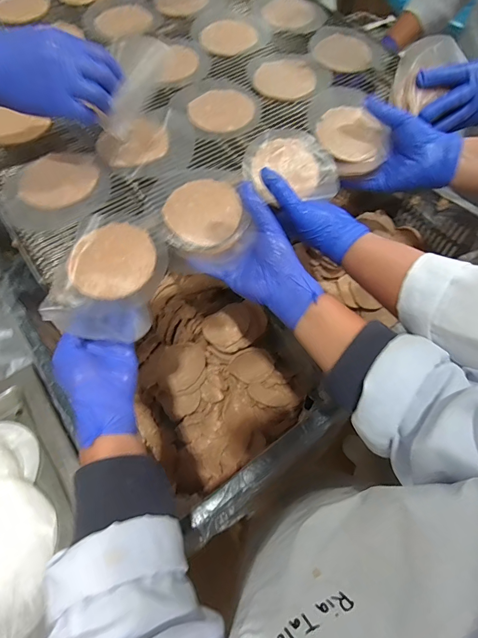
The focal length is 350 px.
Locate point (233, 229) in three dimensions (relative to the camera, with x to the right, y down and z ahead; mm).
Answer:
(-6, -101, 397)

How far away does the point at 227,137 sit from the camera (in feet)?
1.516

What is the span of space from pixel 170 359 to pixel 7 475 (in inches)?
10.55

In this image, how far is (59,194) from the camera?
1.325 ft

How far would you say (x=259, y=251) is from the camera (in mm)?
374

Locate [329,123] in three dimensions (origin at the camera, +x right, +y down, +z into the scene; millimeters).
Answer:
(119, -256, 459)

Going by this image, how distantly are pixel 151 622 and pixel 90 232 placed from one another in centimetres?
34.7

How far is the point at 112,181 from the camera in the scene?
1.331 ft

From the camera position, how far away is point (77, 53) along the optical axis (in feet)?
1.093

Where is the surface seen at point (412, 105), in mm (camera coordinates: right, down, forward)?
(232, -285, 468)

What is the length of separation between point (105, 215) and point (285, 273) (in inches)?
8.19

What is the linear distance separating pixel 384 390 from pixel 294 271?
143 millimetres

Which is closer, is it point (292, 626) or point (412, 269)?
point (292, 626)

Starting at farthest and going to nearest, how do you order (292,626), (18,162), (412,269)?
(18,162) > (412,269) > (292,626)

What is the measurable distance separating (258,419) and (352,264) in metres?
0.352

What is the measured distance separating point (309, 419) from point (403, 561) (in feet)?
0.815

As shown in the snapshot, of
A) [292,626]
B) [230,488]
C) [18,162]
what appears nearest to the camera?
[292,626]

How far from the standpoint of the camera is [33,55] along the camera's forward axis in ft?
1.077

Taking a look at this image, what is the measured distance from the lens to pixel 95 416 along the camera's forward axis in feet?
1.068

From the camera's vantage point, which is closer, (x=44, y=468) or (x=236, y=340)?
(x=44, y=468)

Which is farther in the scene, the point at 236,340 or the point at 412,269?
the point at 236,340

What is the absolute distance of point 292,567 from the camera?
0.829 ft

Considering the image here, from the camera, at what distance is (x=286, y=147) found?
1.420 feet
